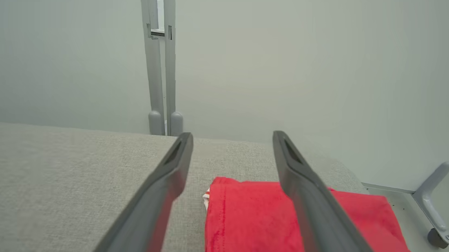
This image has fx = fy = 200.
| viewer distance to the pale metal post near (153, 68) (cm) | 58 |
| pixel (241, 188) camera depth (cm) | 22 |
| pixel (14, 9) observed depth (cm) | 47 |
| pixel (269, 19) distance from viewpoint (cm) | 52 |
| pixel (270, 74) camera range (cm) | 60 |
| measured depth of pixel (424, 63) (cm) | 57 |
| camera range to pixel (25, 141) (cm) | 31 |
